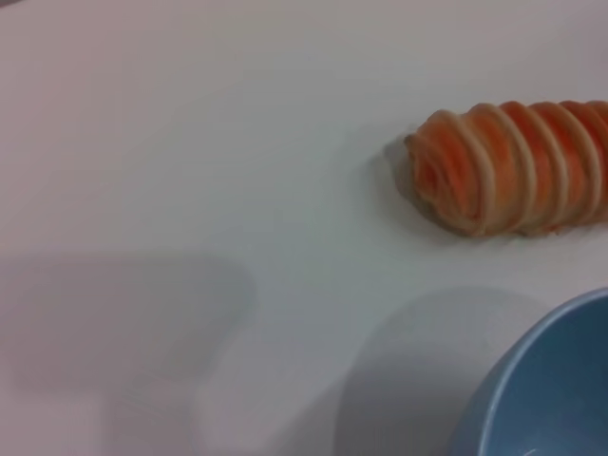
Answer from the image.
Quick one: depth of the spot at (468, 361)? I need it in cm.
Roughly 25.8 cm

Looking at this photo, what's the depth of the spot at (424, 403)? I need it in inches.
Roughly 9.6 in

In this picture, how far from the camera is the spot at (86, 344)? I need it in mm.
Roughly 226 mm

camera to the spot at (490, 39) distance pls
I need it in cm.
Roughly 35.8 cm

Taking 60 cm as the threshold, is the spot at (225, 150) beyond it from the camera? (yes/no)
No

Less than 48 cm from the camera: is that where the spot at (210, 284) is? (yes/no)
Yes

